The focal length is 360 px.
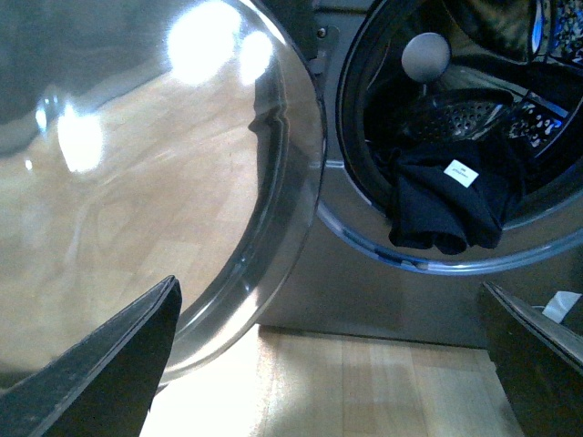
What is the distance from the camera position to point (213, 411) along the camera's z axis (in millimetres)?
645

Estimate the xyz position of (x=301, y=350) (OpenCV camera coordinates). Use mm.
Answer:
(19, 245, 705)

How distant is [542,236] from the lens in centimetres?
55.5

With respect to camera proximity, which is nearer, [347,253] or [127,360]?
[127,360]

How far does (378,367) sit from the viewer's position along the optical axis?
68.8 centimetres

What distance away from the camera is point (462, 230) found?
512 millimetres

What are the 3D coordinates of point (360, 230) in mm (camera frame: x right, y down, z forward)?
(117, 11, 621)

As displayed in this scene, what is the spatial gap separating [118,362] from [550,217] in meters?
0.633

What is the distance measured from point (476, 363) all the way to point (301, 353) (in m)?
0.332

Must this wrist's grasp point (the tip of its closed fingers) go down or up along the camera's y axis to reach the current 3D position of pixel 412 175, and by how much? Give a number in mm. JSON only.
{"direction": "up", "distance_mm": 90}

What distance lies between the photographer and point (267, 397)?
0.659 meters

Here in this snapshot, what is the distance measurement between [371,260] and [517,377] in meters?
0.513

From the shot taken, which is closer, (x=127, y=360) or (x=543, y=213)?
(x=127, y=360)

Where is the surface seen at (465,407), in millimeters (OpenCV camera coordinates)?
(316, 332, 651)

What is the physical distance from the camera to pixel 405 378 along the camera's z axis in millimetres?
678

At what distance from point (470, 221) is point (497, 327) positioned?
473 millimetres

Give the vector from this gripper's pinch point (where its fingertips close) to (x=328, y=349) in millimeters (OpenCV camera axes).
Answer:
(62, 225, 605)

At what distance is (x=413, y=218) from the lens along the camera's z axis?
1.714ft

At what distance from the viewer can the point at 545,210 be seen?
0.555 m

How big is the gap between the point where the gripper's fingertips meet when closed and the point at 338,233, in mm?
457

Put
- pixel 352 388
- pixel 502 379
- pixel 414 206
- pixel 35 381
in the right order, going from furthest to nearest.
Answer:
pixel 352 388, pixel 414 206, pixel 502 379, pixel 35 381

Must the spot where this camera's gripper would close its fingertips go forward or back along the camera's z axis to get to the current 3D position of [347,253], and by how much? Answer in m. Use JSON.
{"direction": "forward", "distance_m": 0.482}

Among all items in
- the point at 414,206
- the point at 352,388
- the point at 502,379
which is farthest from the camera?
the point at 352,388

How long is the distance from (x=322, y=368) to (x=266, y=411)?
127mm

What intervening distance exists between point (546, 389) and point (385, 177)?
523mm

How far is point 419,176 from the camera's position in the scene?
1.738 ft

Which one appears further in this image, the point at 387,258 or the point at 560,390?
the point at 387,258
